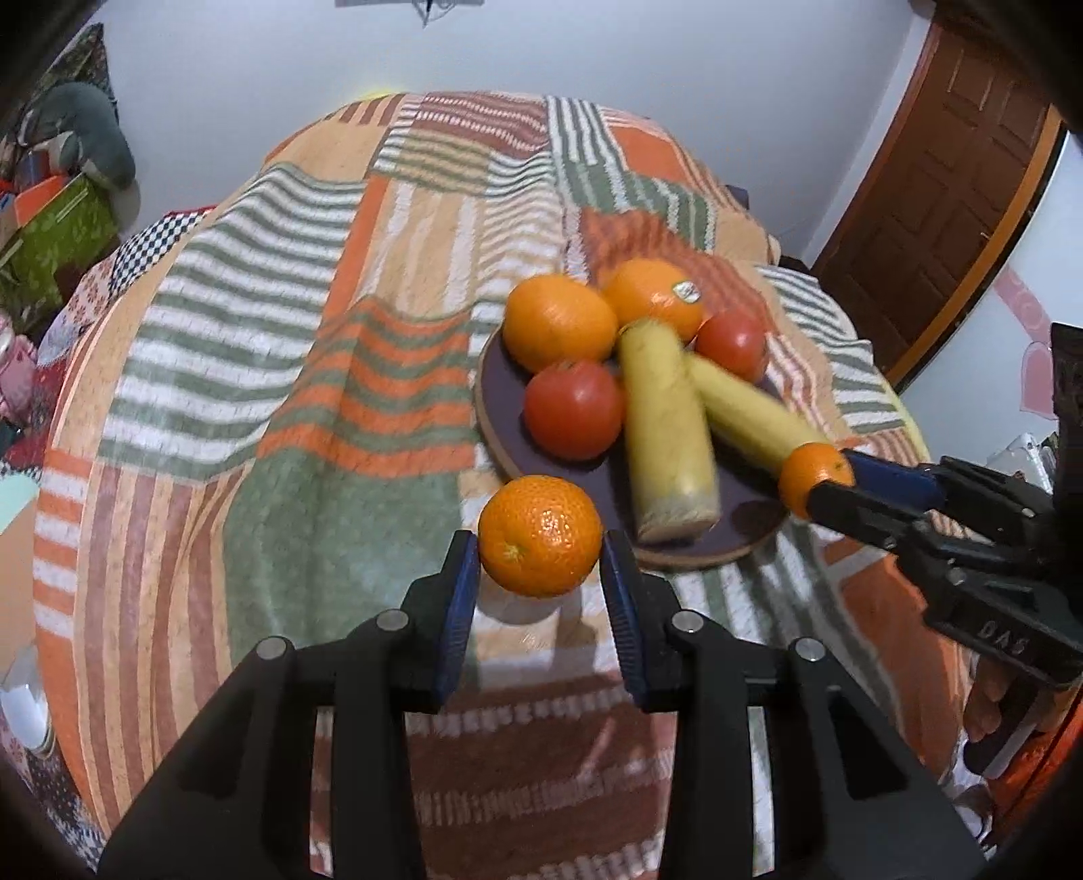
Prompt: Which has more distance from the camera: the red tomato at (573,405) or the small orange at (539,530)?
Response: The red tomato.

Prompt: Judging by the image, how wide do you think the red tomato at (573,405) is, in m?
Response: ~0.044 m.

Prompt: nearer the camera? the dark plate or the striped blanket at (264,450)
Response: The striped blanket.

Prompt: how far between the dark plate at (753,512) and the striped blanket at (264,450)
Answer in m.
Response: ~0.237 m.

